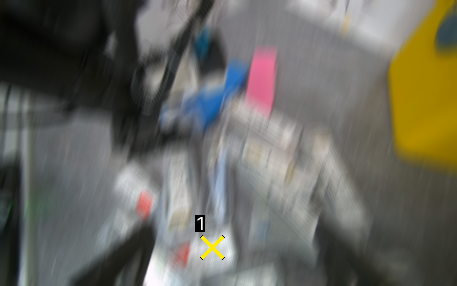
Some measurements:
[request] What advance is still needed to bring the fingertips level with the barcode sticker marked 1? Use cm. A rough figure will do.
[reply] Estimated 6 centimetres.
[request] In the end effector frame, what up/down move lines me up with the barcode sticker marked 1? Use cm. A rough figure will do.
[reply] 11 centimetres down in the tool frame.
